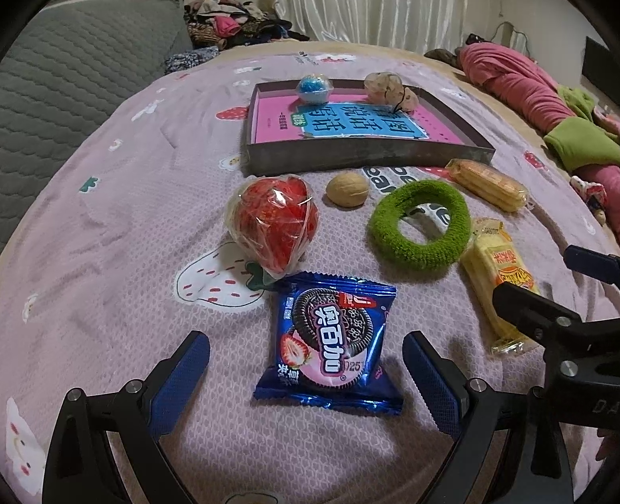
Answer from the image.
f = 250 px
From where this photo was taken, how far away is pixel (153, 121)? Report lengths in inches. I'd say 13.1 in.
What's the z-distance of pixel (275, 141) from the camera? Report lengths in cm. Maybe 21.0 cm.
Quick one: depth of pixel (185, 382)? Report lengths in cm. The depth is 8.2 cm.
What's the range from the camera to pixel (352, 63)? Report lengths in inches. I'd estimate 21.3 in.
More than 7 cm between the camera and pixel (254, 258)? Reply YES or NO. YES.
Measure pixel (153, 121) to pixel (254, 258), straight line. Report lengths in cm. I'd say 39.9 cm.
